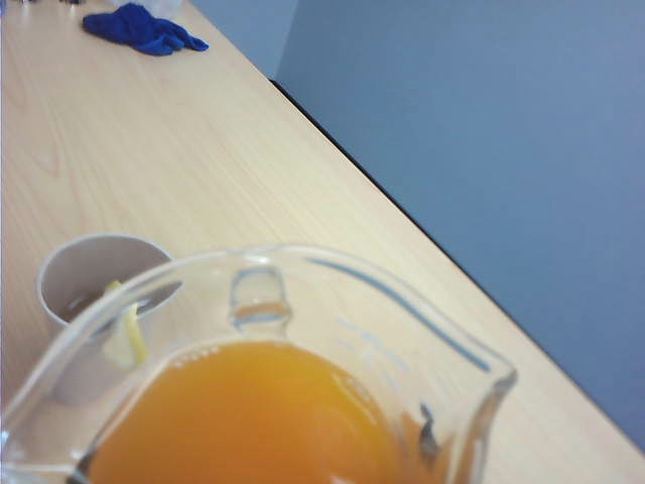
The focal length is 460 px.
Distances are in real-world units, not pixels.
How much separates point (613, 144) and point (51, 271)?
1.364 m

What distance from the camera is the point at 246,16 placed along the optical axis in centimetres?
202.2

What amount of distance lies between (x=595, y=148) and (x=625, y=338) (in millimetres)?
538

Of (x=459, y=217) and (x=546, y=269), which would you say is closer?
(x=546, y=269)

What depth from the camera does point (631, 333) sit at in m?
1.282

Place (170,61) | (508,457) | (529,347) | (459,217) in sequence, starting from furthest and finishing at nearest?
(459,217) > (170,61) > (529,347) > (508,457)

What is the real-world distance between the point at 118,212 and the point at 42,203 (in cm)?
6.0

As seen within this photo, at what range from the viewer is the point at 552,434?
17.04 inches

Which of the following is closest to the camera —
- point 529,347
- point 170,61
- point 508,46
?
point 529,347

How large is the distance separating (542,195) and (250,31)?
4.815ft

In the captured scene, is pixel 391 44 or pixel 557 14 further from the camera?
pixel 391 44

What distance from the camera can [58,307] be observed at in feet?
0.913

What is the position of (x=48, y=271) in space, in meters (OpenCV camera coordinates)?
(-0.152, 0.017, 0.251)

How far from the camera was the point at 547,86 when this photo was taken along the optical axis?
133.0cm

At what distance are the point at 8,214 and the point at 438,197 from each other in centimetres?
147.2

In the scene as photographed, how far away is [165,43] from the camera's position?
2.233 ft

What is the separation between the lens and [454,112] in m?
1.577

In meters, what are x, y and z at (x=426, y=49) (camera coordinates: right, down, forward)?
(0.348, -0.672, 1.624)

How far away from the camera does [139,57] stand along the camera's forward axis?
652mm

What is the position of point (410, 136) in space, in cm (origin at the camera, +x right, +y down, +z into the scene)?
(31.2, -39.3, 173.4)

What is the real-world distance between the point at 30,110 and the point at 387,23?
1.533 m

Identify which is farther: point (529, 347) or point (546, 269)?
point (546, 269)

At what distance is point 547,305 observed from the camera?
1445 millimetres
